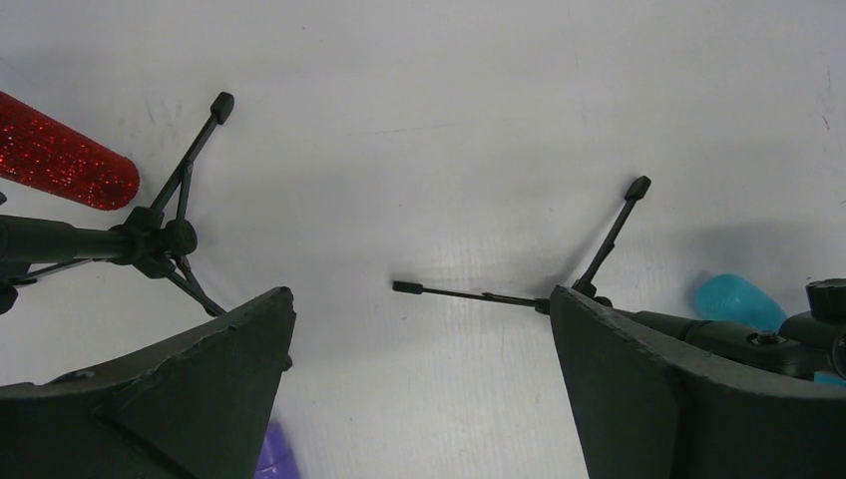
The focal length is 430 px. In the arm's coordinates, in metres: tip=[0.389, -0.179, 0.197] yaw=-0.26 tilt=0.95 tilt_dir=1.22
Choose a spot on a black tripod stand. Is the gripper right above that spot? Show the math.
Black tripod stand: pixel (39, 241)
Going straight down, the gripper lands at: (397, 284)
Gap right in the image ~ -0.149 m
Gap up in the image ~ 0.019 m
Image right, in the arm's axes = (cos(yaw), sin(yaw)) = (cos(-0.26), sin(-0.26)) = (0.966, -0.257)
Image up, in the arm's axes = (-sin(yaw), cos(yaw)) = (0.257, 0.966)
Move = gap right * image right + gap up * image up = -0.149 * (0.966, -0.257) + 0.019 * (0.257, 0.966) = (-0.139, 0.057) m
New position = tip + move = (0.389, -0.179) + (-0.139, 0.057) = (0.250, -0.122) m
Length of the move = sqrt((-0.139)**2 + 0.057**2) = 0.150 m
Lined up (within 0.02 m)? 0.150 >= 0.02, so no
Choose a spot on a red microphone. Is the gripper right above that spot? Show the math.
Red microphone: pixel (54, 160)
Going straight down, the gripper lands at: (397, 284)
Gap right in the image ~ -0.185 m
Gap up in the image ~ 0.067 m
Image right, in the arm's axes = (cos(yaw), sin(yaw)) = (cos(-0.26), sin(-0.26)) = (0.966, -0.257)
Image up, in the arm's axes = (-sin(yaw), cos(yaw)) = (0.257, 0.966)
Move = gap right * image right + gap up * image up = -0.185 * (0.966, -0.257) + 0.067 * (0.257, 0.966) = (-0.161, 0.112) m
New position = tip + move = (0.389, -0.179) + (-0.161, 0.112) = (0.228, -0.067) m
Length of the move = sqrt((-0.161)**2 + 0.112**2) = 0.196 m
Lined up (within 0.02 m)? 0.196 >= 0.02, so no
